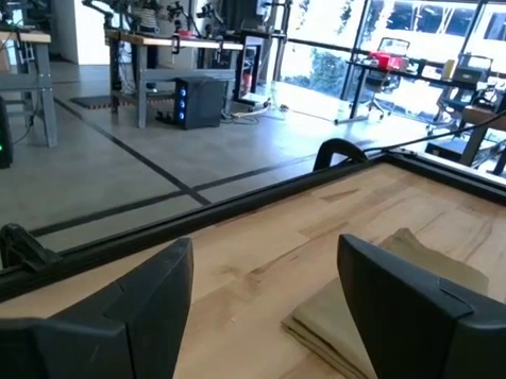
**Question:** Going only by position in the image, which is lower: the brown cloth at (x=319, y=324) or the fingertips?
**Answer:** The brown cloth at (x=319, y=324)

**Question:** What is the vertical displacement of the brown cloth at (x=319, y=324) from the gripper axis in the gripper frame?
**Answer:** 154 mm down

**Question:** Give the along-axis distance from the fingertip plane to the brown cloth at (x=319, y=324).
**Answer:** 144 mm

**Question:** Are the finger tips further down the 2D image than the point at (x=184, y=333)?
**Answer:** No

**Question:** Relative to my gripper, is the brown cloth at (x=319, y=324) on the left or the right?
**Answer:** Right

